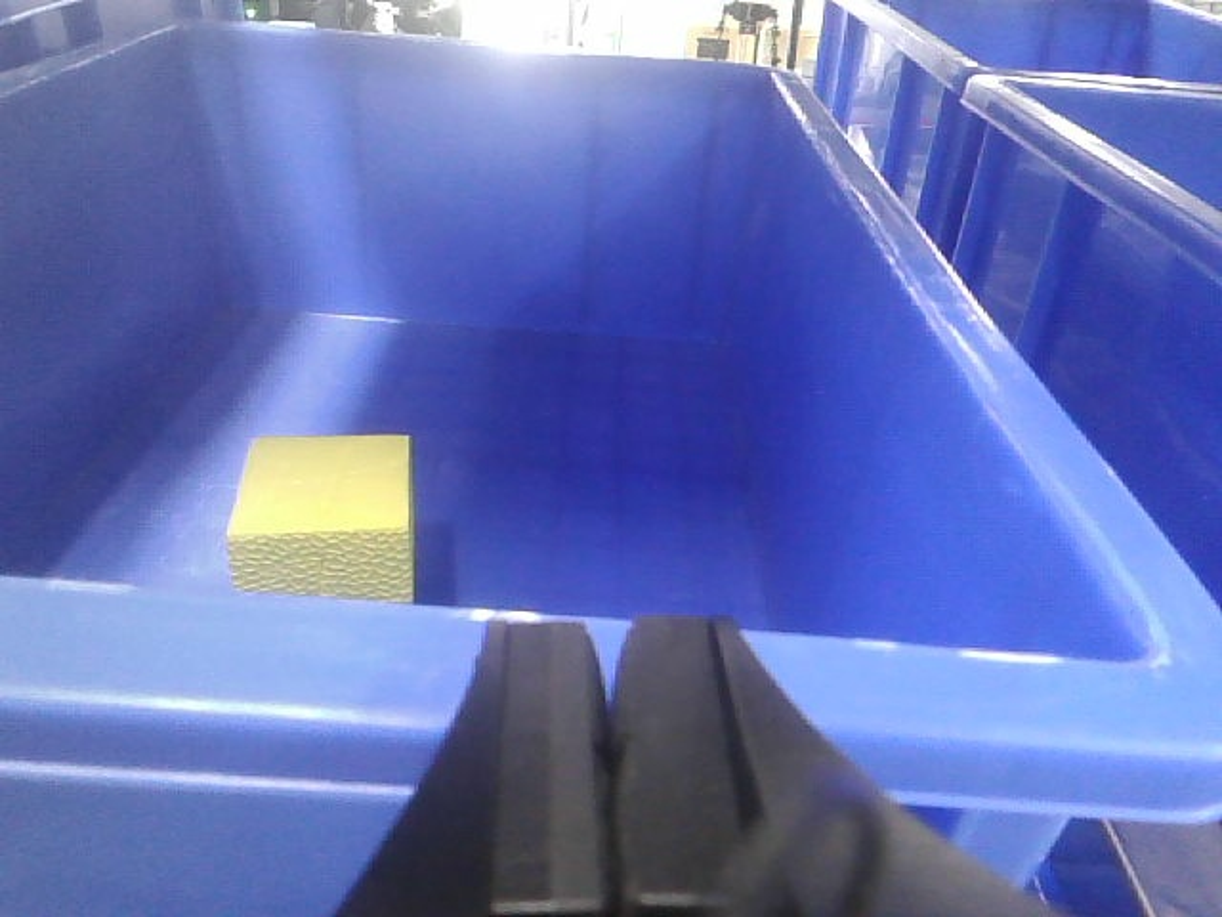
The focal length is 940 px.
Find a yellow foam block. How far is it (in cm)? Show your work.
Position in the image: (325, 516)
Edges: (231, 518), (413, 518)
Span in pixels = 413 - 231 = 182 px
True span: about 5.8 cm
Distance = focal length * true span / span in pixels = 940 * 5.8 / 182 = 30.0 cm
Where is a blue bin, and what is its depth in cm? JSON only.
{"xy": [900, 661], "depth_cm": 15.6}
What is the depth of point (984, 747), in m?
0.144
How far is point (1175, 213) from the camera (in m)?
0.344
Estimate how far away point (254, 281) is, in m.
0.562
